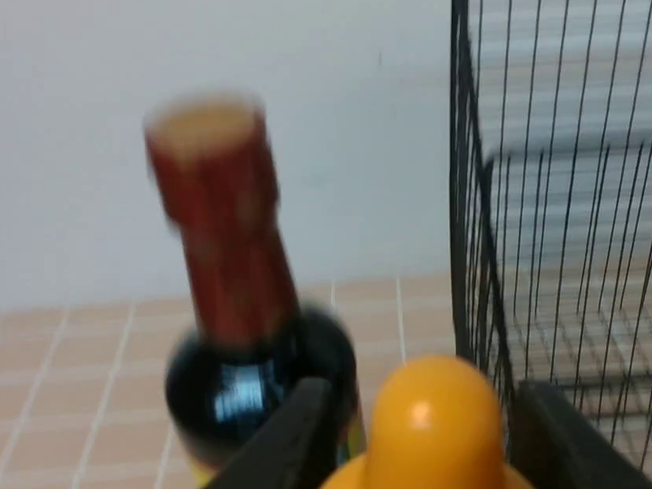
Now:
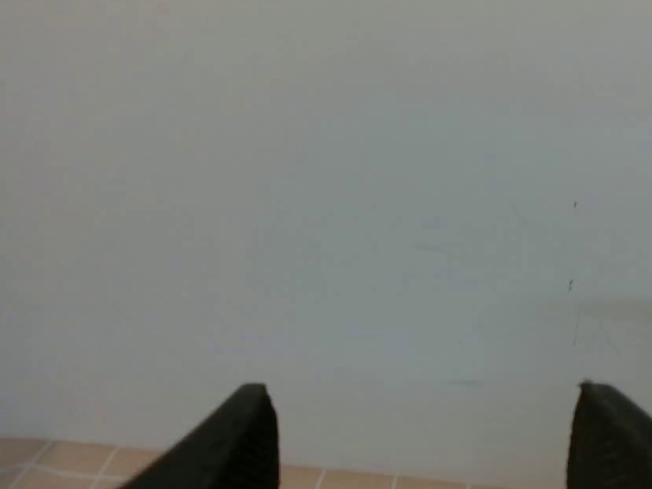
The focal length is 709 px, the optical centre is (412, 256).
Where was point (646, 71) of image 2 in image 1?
out of view
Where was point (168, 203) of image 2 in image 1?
out of view
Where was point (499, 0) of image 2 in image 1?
out of view
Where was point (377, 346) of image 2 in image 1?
hidden
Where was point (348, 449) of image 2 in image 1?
hidden
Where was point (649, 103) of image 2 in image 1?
out of view
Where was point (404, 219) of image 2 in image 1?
[217, 11]
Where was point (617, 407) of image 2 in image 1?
on the gripper
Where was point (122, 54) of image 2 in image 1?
out of view
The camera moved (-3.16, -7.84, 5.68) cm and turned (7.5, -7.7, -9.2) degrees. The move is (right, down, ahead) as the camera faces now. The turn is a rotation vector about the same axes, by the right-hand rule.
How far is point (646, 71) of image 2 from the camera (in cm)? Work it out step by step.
In image 1: out of view, so can't triangulate
Depth ≈ 33.0 cm
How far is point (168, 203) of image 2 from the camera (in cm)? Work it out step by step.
In image 1: out of view, so can't triangulate
Depth ≈ 39.3 cm
